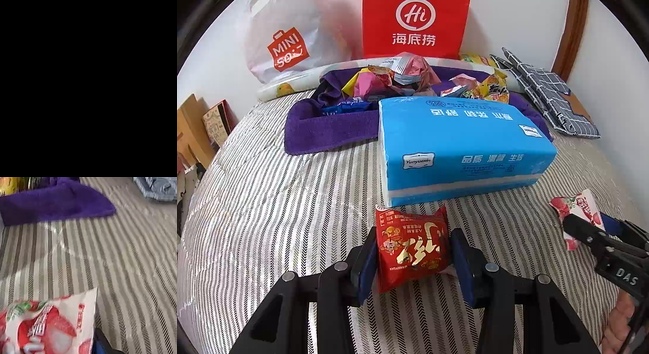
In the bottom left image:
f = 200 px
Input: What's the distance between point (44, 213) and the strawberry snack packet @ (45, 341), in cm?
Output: 15.0
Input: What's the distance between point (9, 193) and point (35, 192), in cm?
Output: 3.5
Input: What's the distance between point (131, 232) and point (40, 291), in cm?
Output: 11.5
